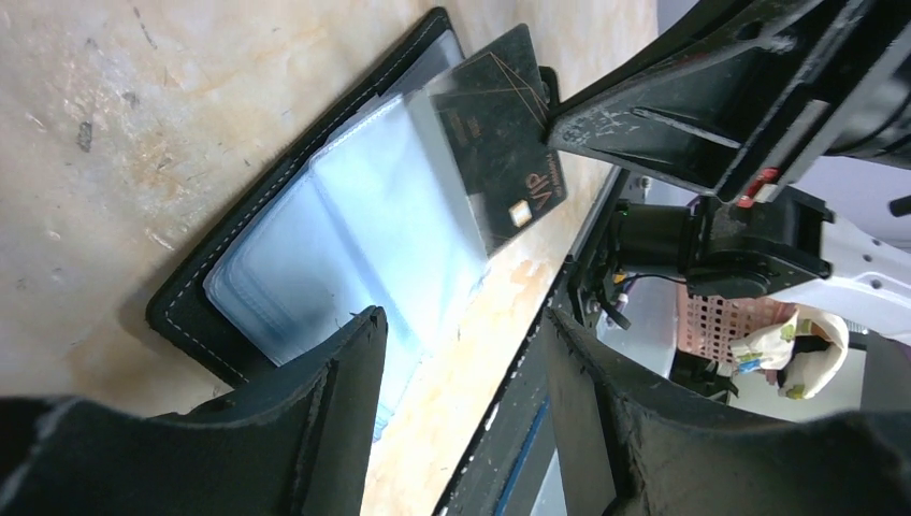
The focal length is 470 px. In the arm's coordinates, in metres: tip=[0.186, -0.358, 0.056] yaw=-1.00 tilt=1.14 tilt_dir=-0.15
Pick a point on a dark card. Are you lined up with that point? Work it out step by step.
Dark card: at (488, 94)
Where the gripper would land if lowered straight down: (379, 304)
Offset right in the image: about 0.034 m
Offset up in the image: about 0.078 m
Image right, in the arm's axes = (cos(yaw), sin(yaw)) = (cos(-1.00), sin(-1.00)) = (0.540, -0.841)
Image up, in the arm's axes = (-sin(yaw), cos(yaw)) = (0.841, 0.540)
Move = offset right * image right + offset up * image up = 0.034 * (0.540, -0.841) + 0.078 * (0.841, 0.540) = (0.084, 0.014) m
New position = tip + move = (0.186, -0.358) + (0.084, 0.014) = (0.270, -0.344) m
Length of the move = sqrt(0.084^2 + 0.014^2) = 0.085 m
Lined up (within 0.02 m)? 0.085 >= 0.02, so no
